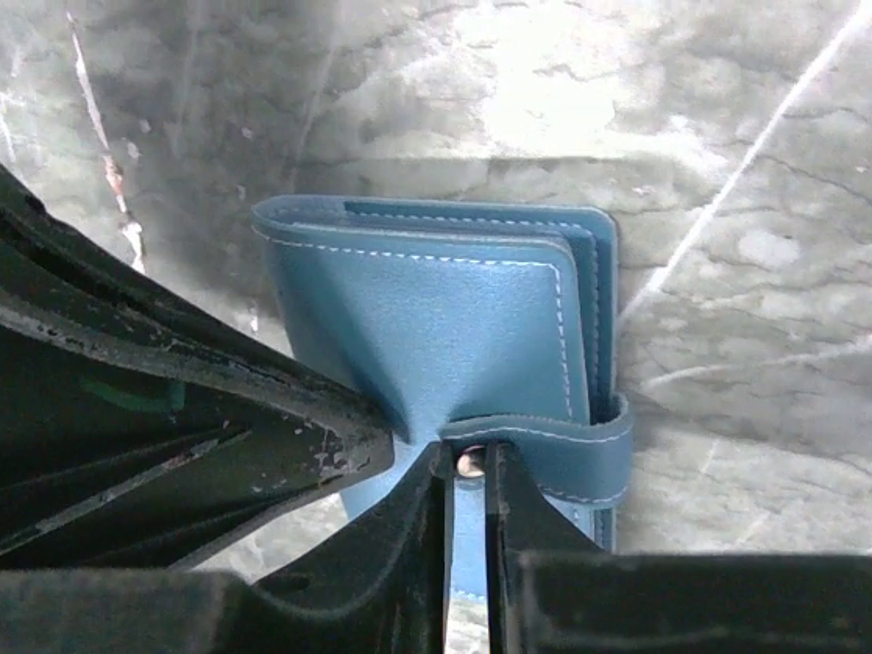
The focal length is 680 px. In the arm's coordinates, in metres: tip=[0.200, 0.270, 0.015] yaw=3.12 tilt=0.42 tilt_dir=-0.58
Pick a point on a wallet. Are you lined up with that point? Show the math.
Wallet: at (448, 297)
Where the gripper would land: (506, 401)
Offset right in the image ~ -0.006 m
Offset up in the image ~ 0.038 m
Image right, in the arm's axes = (cos(yaw), sin(yaw)) = (cos(3.12), sin(3.12)) = (-1.000, 0.022)
Image up, in the arm's axes = (-sin(yaw), cos(yaw)) = (-0.022, -1.000)
Move = offset right * image right + offset up * image up = -0.006 * (-1.000, 0.022) + 0.038 * (-0.022, -1.000) = (0.005, -0.038) m
New position = tip + move = (0.200, 0.270) + (0.005, -0.038) = (0.205, 0.232) m
Length of the move = sqrt(0.005**2 + (-0.038)**2) = 0.038 m
Lined up (within 0.02 m)? 0.038 >= 0.02, so no
